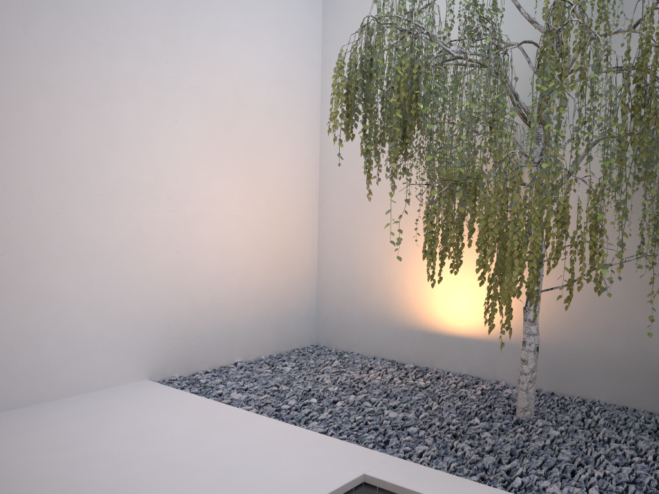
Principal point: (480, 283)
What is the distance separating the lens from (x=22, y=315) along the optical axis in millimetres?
3004

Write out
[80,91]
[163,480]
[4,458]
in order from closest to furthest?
[163,480] < [4,458] < [80,91]

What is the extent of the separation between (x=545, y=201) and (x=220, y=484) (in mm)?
1758

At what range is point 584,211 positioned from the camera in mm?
3565

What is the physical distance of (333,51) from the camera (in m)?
4.56

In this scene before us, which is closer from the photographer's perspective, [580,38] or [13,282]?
[580,38]

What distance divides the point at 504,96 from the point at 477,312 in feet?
6.65

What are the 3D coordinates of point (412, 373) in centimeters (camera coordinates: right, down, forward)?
(-51, 68, 408)

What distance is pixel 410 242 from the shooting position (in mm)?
4290

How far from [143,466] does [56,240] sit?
5.23 ft

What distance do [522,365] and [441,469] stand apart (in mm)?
893

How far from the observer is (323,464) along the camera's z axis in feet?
8.15

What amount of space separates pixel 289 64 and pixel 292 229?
1.33m

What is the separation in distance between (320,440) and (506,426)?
103cm

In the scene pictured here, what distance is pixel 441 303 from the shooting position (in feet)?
13.7

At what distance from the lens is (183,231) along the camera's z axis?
12.3ft

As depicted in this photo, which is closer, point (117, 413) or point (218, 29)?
point (117, 413)

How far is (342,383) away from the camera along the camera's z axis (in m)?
3.80

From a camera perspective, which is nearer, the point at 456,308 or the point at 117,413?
the point at 117,413

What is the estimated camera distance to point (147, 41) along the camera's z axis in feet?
11.2

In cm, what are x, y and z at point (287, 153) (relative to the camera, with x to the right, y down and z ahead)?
(-161, -106, 442)

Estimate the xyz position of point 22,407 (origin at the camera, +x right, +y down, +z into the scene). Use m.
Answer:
(-2.57, 0.70, 3.04)

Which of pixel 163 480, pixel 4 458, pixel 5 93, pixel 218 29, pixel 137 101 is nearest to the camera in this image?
pixel 163 480
